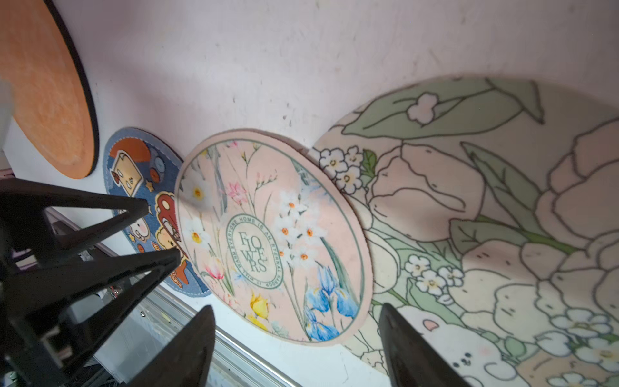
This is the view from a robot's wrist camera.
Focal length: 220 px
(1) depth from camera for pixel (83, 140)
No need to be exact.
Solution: 243mm.
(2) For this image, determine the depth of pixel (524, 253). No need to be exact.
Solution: 99mm.
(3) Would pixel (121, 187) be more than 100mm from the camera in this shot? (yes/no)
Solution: Yes.
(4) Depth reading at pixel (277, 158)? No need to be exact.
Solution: 142mm.
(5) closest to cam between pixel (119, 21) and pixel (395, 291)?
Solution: Pixel (395, 291).
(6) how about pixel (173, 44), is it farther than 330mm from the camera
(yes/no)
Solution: No.
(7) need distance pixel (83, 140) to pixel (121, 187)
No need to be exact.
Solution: 62mm.
